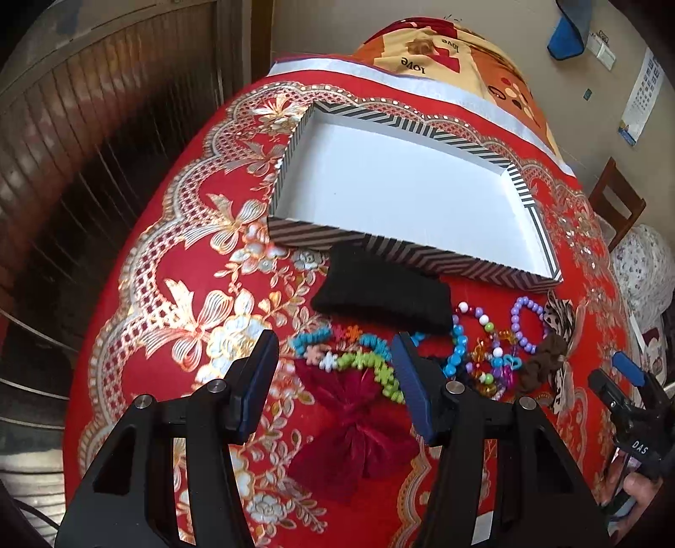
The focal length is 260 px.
The distance separating the striped box at (422, 252) and the black pouch at (382, 295) is roughly 5.6 cm.
Looking through the camera, the black pouch at (382, 295) is about 18.0 cm away.
Between the dark red velvet bow at (359, 429) and the striped box at (422, 252), the one closer to the camera is the dark red velvet bow.
